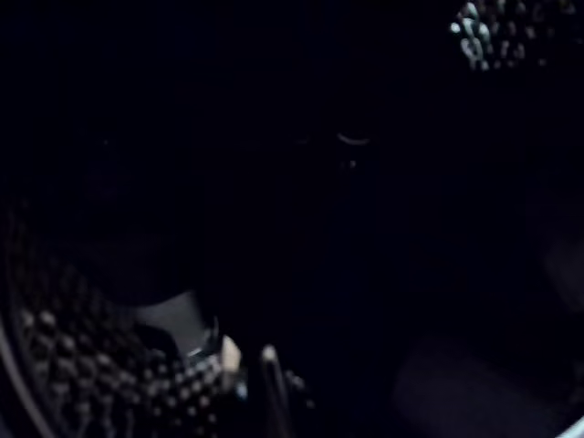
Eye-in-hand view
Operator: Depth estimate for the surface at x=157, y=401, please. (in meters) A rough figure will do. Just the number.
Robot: 0.04
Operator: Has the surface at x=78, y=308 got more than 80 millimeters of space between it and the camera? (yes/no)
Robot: No.
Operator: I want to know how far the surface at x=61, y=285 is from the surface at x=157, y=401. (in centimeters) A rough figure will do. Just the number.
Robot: 2
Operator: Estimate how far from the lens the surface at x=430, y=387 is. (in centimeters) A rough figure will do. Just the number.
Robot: 6
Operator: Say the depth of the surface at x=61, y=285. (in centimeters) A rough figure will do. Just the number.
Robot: 4
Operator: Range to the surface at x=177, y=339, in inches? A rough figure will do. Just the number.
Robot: 2
